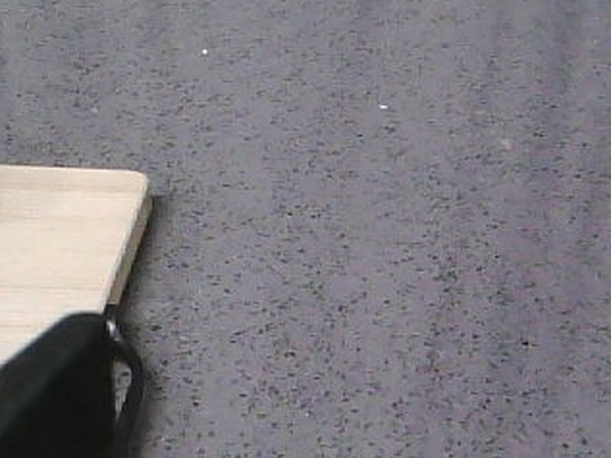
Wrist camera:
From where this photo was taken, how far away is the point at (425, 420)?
14.0 inches
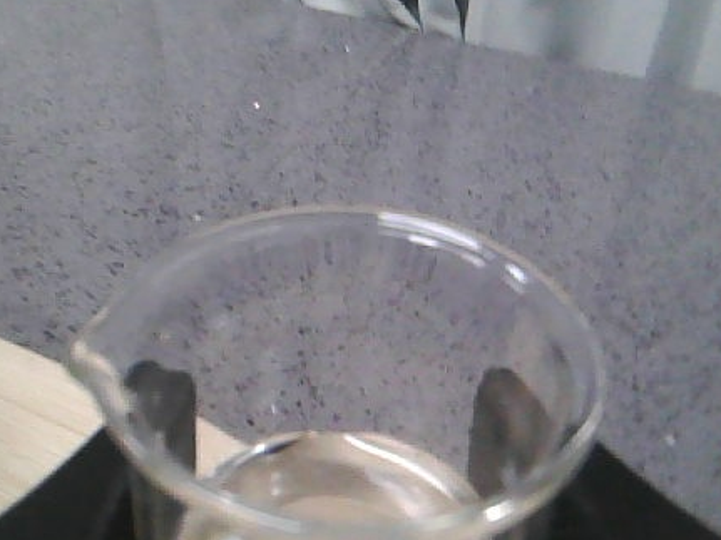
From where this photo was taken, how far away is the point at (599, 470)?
3.4 inches
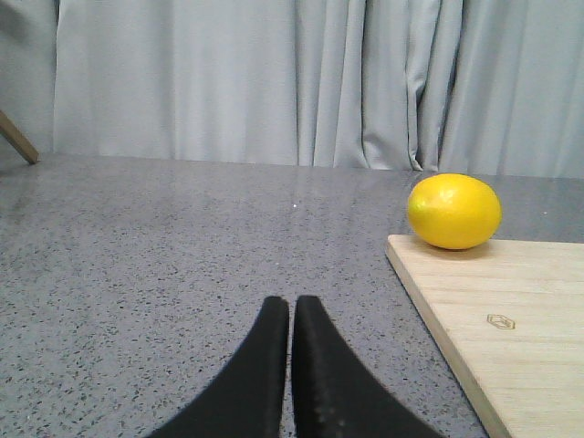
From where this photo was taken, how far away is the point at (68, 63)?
26.1 inches
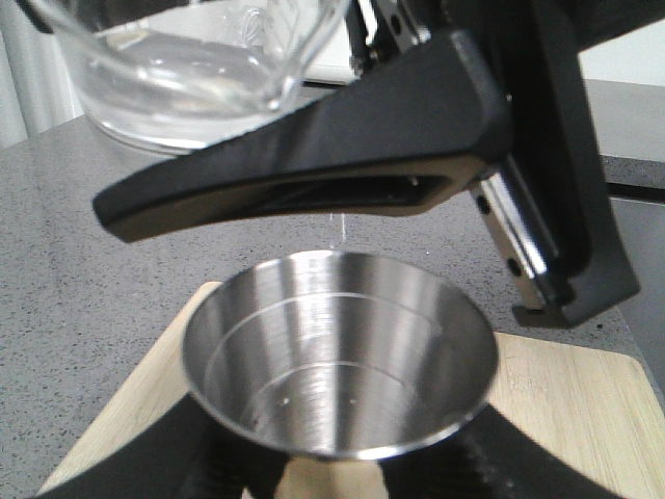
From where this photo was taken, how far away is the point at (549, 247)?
4.2 inches
